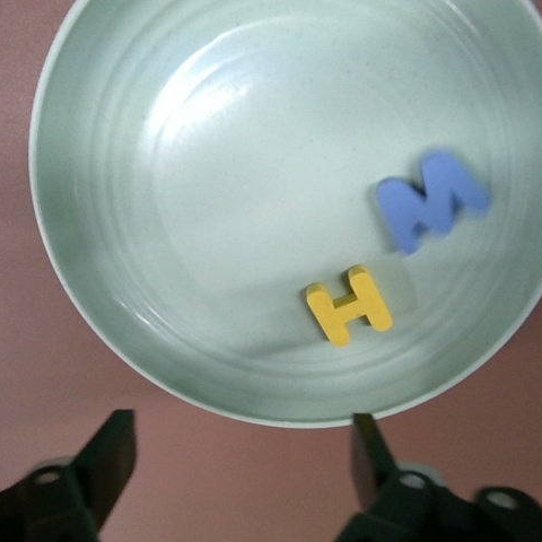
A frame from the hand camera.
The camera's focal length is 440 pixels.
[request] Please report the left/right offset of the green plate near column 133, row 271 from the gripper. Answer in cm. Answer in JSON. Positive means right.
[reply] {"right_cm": -5.3}
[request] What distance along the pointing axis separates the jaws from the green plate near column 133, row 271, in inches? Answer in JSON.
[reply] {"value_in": 1.7}
